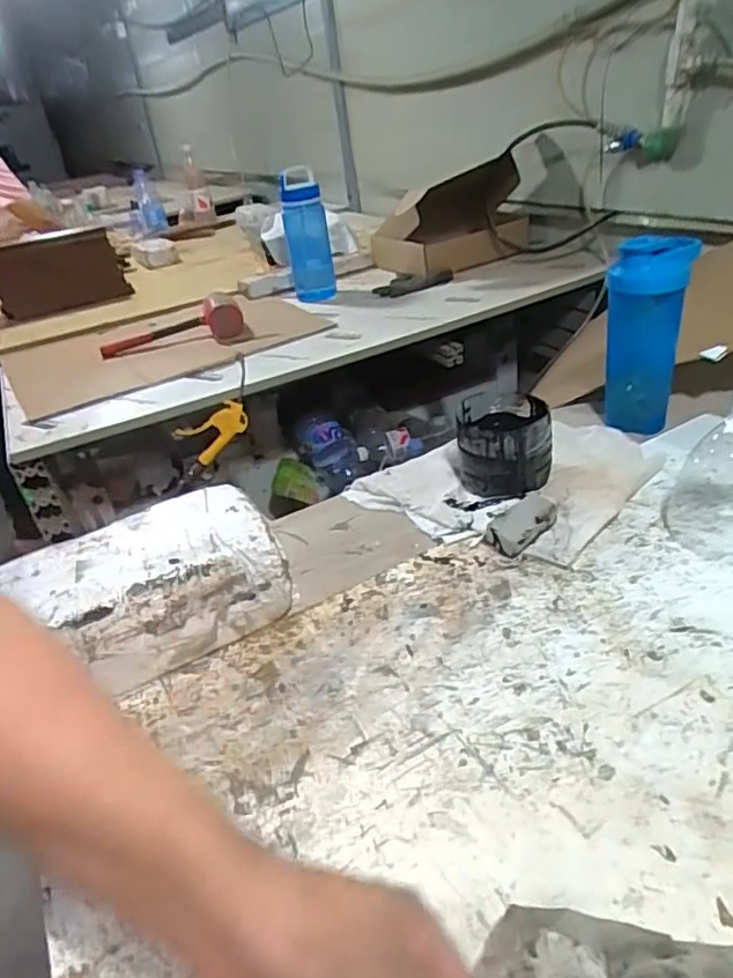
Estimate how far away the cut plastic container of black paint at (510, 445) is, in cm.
73.5
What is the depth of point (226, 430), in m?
1.21
